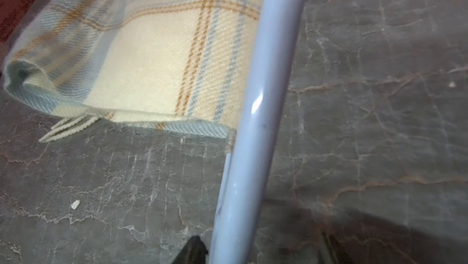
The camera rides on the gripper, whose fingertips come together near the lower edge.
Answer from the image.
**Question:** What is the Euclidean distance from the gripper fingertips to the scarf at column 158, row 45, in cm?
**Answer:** 13.9

